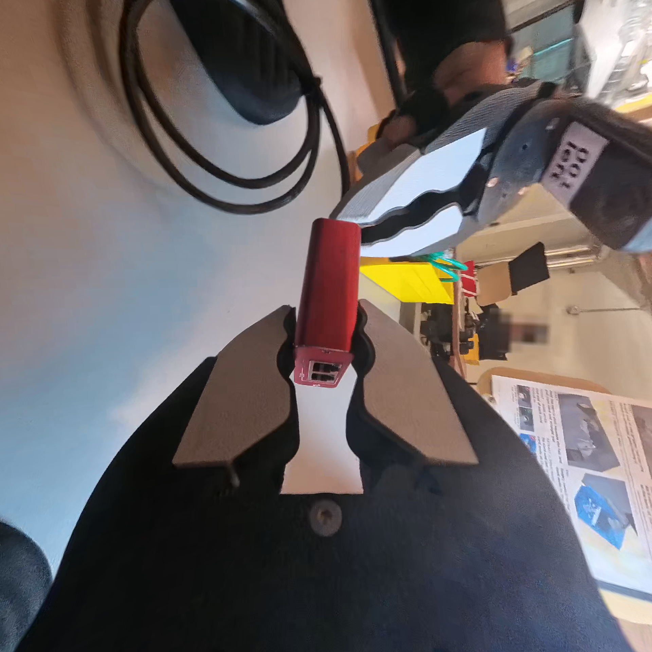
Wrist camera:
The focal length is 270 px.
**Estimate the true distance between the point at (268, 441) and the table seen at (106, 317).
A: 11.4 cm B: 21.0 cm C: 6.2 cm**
A: 11.4 cm

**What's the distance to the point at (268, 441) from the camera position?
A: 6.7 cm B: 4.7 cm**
A: 6.7 cm

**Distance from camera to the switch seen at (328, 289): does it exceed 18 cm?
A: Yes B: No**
B: No

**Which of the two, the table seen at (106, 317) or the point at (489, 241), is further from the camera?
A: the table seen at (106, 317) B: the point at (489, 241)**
B: the point at (489, 241)

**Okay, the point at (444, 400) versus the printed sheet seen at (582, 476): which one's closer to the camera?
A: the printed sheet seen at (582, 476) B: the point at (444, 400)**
B: the point at (444, 400)

